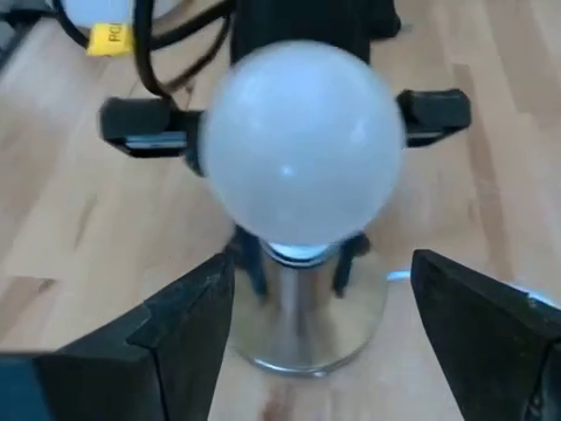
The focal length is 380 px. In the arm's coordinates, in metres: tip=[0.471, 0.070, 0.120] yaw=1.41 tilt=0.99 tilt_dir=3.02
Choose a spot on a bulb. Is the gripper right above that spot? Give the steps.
Bulb: pixel (303, 130)
Going straight down, the gripper lands at: (324, 371)
Offset right in the image ≈ -0.006 m
Offset up in the image ≈ 0.017 m
Image right, in the arm's axes = (cos(yaw), sin(yaw)) = (cos(1.41), sin(1.41)) = (0.160, 0.987)
Image up, in the arm's axes = (-sin(yaw), cos(yaw)) = (-0.987, 0.160)
Move = offset right × image right + offset up × image up = -0.006 × (0.160, 0.987) + 0.017 × (-0.987, 0.160) = (-0.018, -0.003) m
Target = tip + move = (0.471, 0.070) + (-0.018, -0.003) = (0.453, 0.067) m
Distance to move = √((-0.018)² + (-0.003)²) = 0.018 m
Lined up (within 0.02 m)? 0.018 < 0.02, so yes
